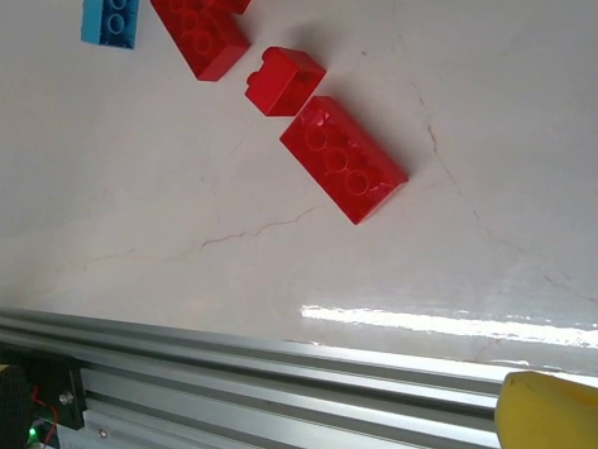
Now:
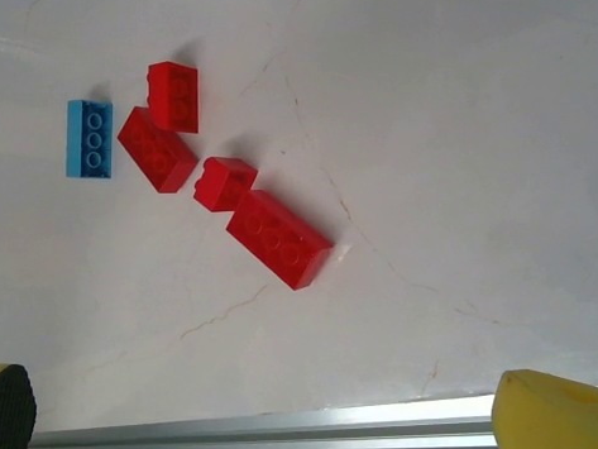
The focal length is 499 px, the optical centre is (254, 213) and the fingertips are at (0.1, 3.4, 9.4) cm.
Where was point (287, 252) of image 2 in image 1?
[354, 180]
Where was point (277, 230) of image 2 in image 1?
[345, 152]
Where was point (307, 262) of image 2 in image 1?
[377, 196]
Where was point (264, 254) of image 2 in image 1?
[324, 177]
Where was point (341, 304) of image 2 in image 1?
[404, 245]
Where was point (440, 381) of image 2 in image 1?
[504, 347]
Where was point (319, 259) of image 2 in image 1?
[391, 194]
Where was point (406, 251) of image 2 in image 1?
[500, 201]
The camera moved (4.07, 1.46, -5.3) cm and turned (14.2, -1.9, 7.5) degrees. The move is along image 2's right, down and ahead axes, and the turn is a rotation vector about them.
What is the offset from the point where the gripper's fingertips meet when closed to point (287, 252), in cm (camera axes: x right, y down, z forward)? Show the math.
Same point in image 1: (354, 180)
Lens distortion: small
With the camera's turn undone = (354, 180) rotated by (-14.2, 1.9, -7.5) degrees = (376, 290)
Disparity in x = 376 - 287 = 89 px
Pixels from centre = 376 - 254 = 122 px
Depth = (focal length · move right - pixels from centre · move ahead) / disparity = (499 · 4.07 - 122 · (-5.3)) / 89 = (2030.93 - (-646.6)) / 89 = 2677.53 / 89 = 30.1 cm
Right of the camera = (x - centre x) · depth / focal length = (287 - 254) · 30.1 / 499 = 2.0 cm
Down from the camera = (y - centre y) · depth / focal length = (252 - 213) · 30.1 / 499 = 2.4 cm
From the fingertips = (right, down, depth) - fingertips = (2.0, 2.4, 30.1) - (0.1, 3.4, 9.4) = (1.9, -1.0, 20.7) cm
Between the fingers? no
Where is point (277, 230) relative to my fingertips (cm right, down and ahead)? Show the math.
Same point in image 1: (345, 152)
Lens distortion: small
With the camera's turn undone = (345, 152) rotated by (-14.2, 1.9, -7.5) degrees = (361, 263)
Disparity in x = 361 - 277 = 84 px
Pixels from centre = 361 - 254 = 107 px
Depth = (focal length · move right - pixels from centre · move ahead) / disparity = (499 · 4.07 - 107 · (-5.3)) / 84 = (2030.93 - (-567.1)) / 84 = 2598.03 / 84 = 30.9 cm
Right of the camera = (x - centre x) · depth / focal length = (277 - 254) · 30.9 / 499 = 1.4 cm
Down from the camera = (y - centre y) · depth / focal length = (230 - 213) · 30.9 / 499 = 1.1 cm
From the fingertips = (right, down, depth) - fingertips = (1.4, 1.1, 30.9) - (0.1, 3.4, 9.4) = (1.3, -2.3, 21.5) cm
Between the fingers? no
